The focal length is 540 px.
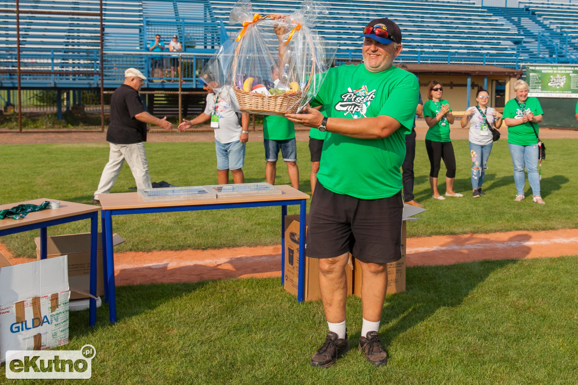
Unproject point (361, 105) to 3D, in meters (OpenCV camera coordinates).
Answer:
(0.43, -0.52, 3.24)

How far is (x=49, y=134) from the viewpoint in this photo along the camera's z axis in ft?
62.3

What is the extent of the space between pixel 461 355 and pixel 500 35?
110 feet

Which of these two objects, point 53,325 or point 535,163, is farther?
point 535,163

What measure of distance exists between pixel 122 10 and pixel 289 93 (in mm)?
27916

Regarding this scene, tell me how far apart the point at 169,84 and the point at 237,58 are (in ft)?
61.9

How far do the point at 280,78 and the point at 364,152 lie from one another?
68cm

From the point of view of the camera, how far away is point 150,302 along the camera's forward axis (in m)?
4.34

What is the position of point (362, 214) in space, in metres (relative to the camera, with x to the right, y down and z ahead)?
(0.45, 0.13, 3.29)

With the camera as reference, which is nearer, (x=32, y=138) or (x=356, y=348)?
(x=356, y=348)

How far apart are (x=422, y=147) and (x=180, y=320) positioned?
43.5ft

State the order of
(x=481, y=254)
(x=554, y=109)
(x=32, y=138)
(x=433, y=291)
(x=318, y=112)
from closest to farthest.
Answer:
1. (x=318, y=112)
2. (x=433, y=291)
3. (x=481, y=254)
4. (x=32, y=138)
5. (x=554, y=109)

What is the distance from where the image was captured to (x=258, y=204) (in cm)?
432

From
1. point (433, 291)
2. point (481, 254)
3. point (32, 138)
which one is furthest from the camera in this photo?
point (32, 138)

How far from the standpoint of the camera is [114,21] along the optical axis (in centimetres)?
2675

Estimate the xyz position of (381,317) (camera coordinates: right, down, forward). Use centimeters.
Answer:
(71, 96, 414)

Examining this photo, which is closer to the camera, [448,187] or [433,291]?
[433,291]

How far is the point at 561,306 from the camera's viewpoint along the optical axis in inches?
171

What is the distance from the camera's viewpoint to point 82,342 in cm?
363

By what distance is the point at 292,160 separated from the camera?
7887 mm

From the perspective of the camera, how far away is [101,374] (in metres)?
3.25

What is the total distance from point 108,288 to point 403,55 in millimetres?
27177

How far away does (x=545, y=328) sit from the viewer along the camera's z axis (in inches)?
154
